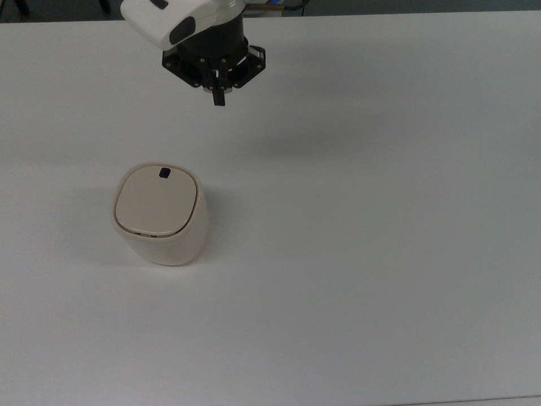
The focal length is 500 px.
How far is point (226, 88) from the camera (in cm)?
65.3
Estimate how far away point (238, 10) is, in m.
0.516
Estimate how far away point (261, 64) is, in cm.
61.2
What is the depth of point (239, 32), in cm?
56.2
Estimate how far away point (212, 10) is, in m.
0.491
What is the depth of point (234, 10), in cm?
51.2
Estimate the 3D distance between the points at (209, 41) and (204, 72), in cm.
7.8
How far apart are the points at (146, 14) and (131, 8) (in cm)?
1.9
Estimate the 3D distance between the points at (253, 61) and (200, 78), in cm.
7.6
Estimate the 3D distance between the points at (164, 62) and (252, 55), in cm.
10.6
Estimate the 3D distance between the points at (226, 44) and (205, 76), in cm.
8.1
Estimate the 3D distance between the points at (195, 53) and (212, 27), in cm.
4.5
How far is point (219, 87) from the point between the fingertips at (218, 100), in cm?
4.7
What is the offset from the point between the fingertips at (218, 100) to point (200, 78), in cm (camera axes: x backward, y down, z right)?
5.1, -1.8, -1.6
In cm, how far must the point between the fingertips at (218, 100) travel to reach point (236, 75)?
6.1
